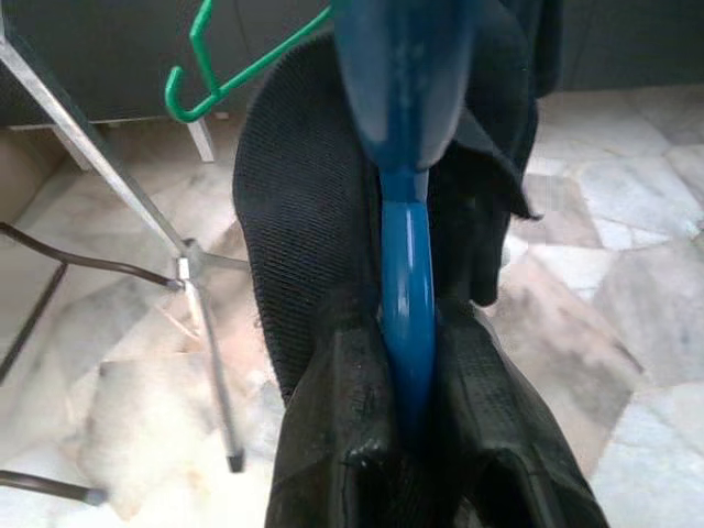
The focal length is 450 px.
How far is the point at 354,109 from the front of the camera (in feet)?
0.232

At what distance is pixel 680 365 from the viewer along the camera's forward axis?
85.2 centimetres

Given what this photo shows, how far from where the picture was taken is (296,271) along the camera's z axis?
107 millimetres

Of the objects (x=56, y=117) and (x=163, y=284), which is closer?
(x=56, y=117)

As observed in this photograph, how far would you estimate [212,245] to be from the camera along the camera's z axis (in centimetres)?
115.3

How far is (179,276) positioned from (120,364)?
398 millimetres

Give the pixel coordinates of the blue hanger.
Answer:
(406,253)

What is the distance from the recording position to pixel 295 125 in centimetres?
11.7

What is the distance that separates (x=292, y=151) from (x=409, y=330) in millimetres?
65

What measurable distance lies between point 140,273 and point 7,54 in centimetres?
66.3

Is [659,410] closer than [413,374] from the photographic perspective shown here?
No

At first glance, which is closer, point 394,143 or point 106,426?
point 394,143

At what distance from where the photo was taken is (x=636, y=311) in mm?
934

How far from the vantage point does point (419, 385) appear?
0.234 feet

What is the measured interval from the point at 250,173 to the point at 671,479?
2.958ft

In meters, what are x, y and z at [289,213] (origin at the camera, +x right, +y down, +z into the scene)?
(-0.017, -0.012, 0.113)

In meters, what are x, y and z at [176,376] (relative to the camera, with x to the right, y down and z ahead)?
(-0.370, 0.234, 0.915)

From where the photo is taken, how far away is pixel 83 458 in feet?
2.708
